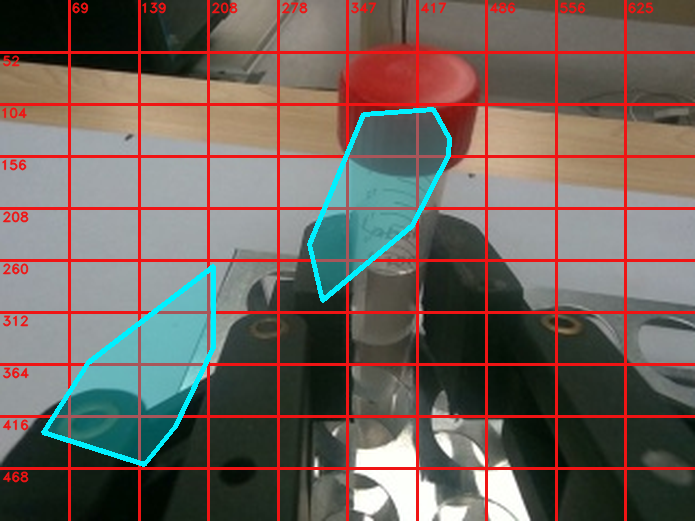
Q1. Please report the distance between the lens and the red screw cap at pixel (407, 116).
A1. 5.6 centimetres.

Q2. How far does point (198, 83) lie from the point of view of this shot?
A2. 36.0 centimetres.

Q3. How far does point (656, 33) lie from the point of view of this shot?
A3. 183.4 centimetres.

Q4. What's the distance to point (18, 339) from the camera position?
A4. 19.4 centimetres.

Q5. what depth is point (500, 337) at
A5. 7.6 centimetres.

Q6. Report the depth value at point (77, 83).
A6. 36.1 centimetres.

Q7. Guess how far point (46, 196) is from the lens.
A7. 24.9 centimetres.

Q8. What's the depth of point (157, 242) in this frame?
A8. 22.8 centimetres.

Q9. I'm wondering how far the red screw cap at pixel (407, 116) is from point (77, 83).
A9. 39.0 centimetres.

